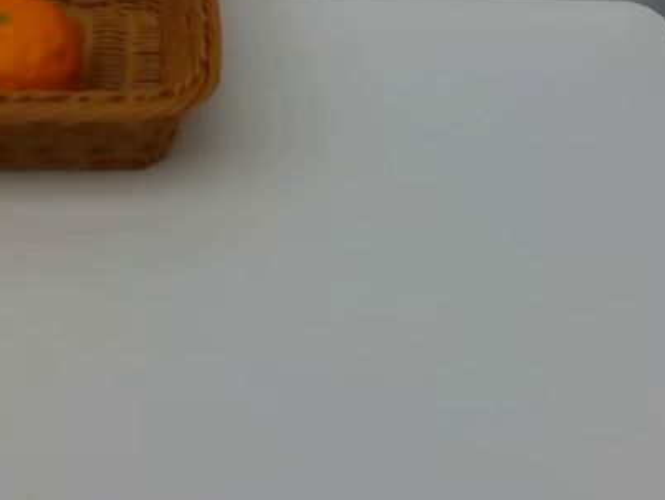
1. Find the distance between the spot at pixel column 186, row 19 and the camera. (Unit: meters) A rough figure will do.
0.56 m
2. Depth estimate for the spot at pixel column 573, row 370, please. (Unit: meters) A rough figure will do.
0.47 m
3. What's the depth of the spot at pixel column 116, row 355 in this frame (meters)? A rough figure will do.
0.46 m
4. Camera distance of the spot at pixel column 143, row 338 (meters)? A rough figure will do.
0.47 m
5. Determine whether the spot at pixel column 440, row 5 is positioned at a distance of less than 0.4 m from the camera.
nope
